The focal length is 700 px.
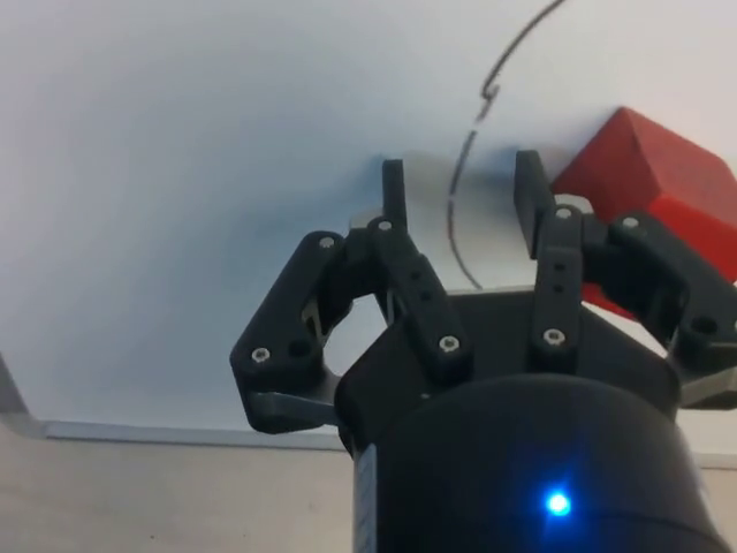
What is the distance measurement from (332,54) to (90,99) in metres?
0.09

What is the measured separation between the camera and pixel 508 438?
11.1cm

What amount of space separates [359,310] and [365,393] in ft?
0.61

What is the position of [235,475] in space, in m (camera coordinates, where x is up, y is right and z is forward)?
(-0.120, -0.087, 0.455)

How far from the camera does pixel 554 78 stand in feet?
0.79

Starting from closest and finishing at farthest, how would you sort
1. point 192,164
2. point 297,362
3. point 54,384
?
point 297,362, point 192,164, point 54,384

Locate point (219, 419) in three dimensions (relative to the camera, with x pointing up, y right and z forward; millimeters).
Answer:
(-74, -85, 395)

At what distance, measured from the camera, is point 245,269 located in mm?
308

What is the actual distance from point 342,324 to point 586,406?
8.89 inches

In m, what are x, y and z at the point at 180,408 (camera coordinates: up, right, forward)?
(-0.066, -0.105, 0.387)

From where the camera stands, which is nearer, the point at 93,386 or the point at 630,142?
the point at 630,142

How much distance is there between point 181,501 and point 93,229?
0.25m

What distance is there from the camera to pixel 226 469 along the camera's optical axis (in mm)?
450

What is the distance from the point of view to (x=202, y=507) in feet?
1.60

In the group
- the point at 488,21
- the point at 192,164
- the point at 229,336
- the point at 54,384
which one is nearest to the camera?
the point at 488,21

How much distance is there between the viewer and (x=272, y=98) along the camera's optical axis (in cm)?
24.7

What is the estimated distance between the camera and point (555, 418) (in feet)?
0.37

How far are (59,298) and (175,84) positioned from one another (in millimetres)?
134

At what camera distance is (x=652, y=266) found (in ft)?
0.59

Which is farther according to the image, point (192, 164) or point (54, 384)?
point (54, 384)

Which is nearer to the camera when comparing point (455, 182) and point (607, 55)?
point (607, 55)

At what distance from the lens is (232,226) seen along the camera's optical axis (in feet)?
0.95

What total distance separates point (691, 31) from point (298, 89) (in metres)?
0.13
